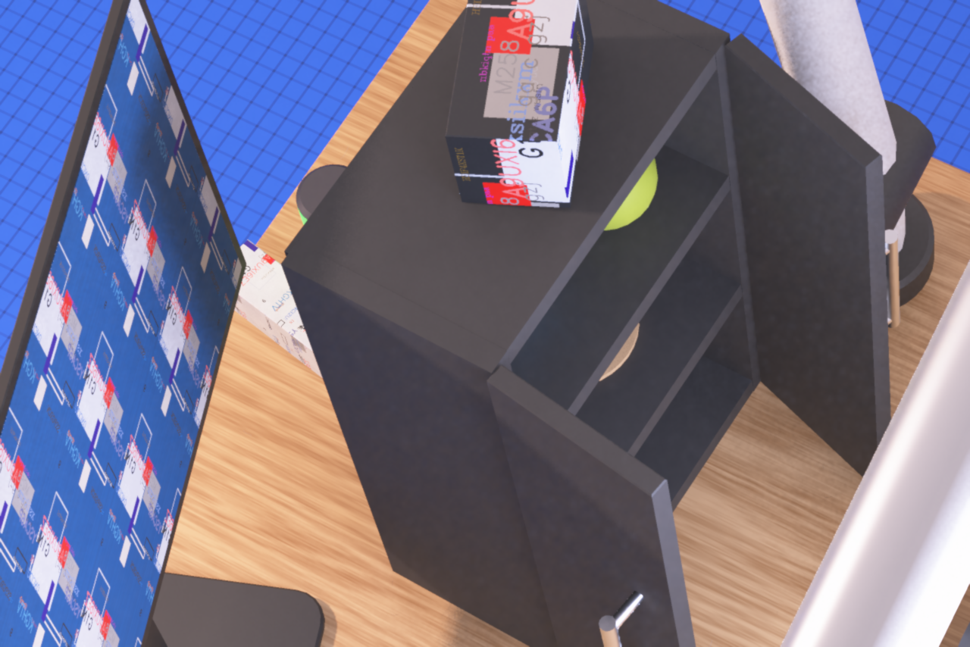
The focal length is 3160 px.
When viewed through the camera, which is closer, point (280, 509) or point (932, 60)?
point (280, 509)

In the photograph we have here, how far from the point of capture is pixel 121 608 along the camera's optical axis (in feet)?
6.896

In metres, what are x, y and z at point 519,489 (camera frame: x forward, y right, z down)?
(2.006, 0.022, 0.105)

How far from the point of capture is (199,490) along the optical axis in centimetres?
238.8

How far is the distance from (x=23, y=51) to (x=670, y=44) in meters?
1.630

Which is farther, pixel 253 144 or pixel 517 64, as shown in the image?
pixel 253 144

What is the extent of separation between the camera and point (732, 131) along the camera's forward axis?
206.7 centimetres

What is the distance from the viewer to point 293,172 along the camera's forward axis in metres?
3.363

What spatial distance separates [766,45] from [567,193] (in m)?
1.484

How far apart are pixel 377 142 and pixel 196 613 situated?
50.1cm

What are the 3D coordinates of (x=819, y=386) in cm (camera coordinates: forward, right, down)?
(226.3, 23.9, 4.5)

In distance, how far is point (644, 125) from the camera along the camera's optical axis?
1.956 m

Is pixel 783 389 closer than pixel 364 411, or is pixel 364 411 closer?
pixel 364 411

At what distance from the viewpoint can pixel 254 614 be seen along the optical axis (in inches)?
91.37

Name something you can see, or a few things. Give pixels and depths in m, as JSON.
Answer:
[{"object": "box", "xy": [520, 101], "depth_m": 1.884}]

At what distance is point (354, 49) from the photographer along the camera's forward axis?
3430 millimetres

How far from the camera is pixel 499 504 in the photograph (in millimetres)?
2072

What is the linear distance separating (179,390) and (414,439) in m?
0.199
